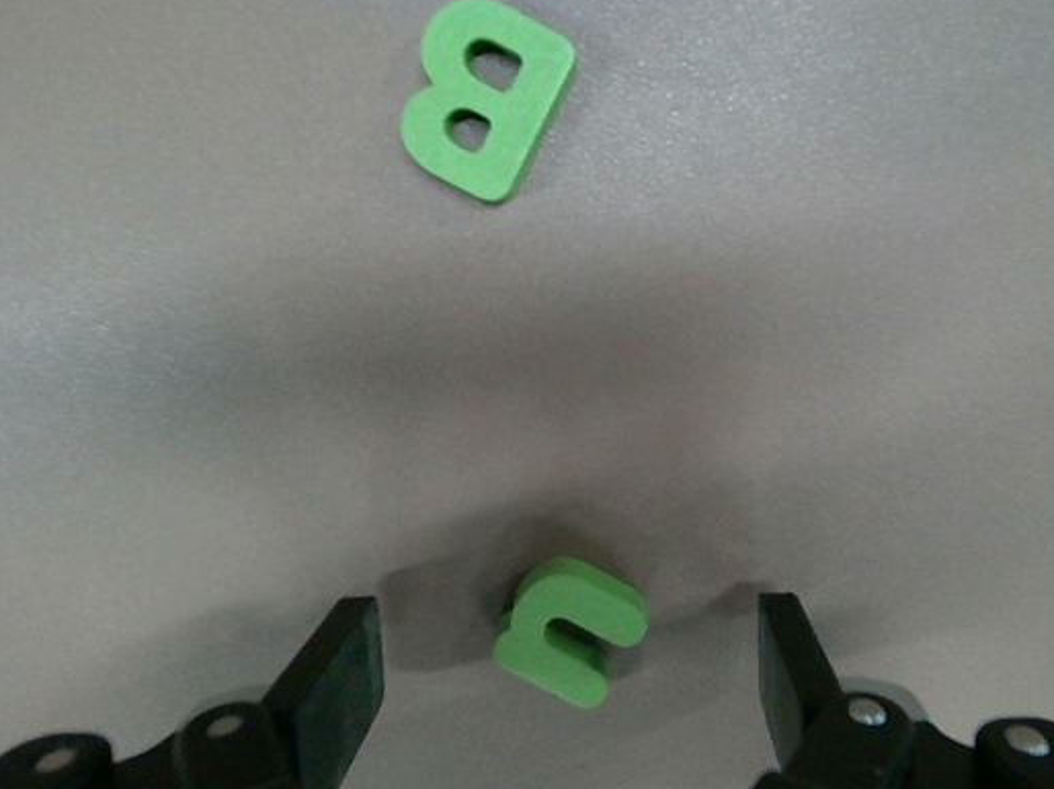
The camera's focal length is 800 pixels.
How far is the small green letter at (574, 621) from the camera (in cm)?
15.0
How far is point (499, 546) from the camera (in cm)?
15.2
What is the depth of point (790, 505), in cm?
15.2
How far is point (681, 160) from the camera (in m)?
0.142
